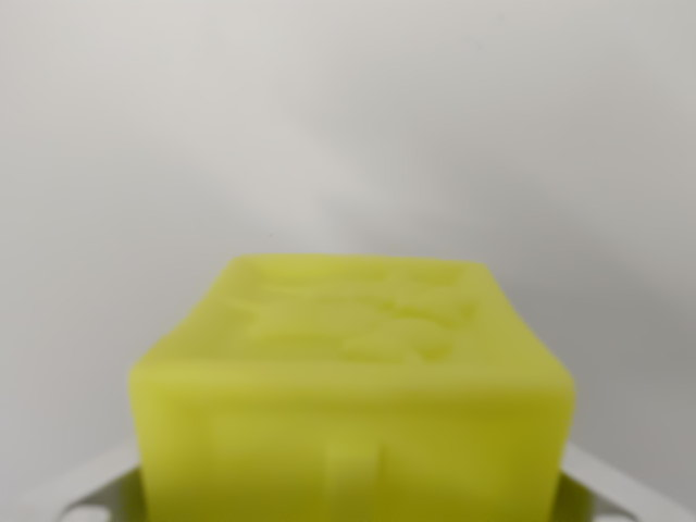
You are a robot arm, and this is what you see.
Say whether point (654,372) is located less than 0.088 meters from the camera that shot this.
No
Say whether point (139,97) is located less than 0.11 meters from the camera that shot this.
No
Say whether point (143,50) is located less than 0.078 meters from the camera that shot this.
No
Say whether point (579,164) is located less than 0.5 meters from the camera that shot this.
Yes
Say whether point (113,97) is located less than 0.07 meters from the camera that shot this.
No
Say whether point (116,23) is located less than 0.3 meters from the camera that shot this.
Yes
